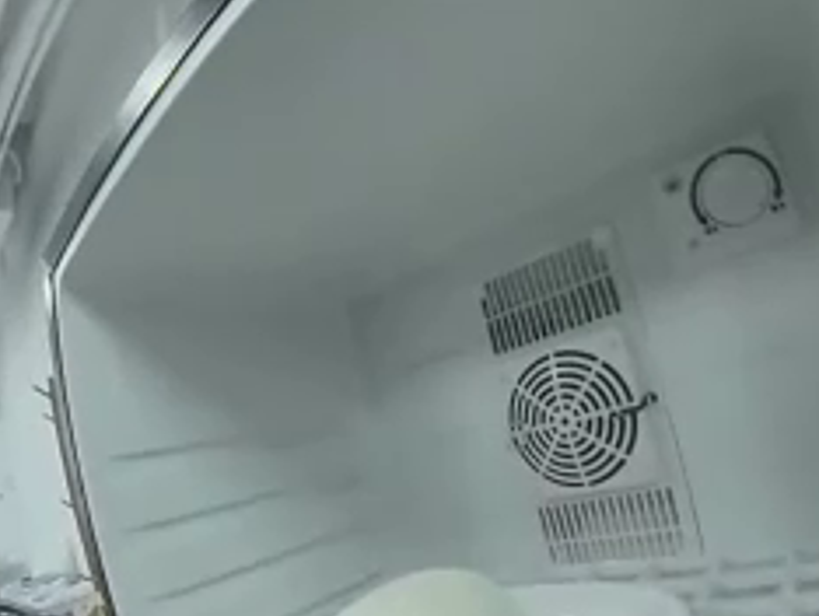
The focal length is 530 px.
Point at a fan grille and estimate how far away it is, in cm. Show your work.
Location: (579, 414)
Edge pixels: (518, 373), (627, 461)
Span in the image = √((627 - 518)² + (461 - 373)²) = 140 px
Real span ≈ 8.1 cm
Distance from the camera = focal length · real span / span in the image = 530 · 8.1 / 140 = 30.7 cm
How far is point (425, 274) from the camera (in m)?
0.358
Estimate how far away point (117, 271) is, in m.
0.255
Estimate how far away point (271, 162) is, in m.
0.209
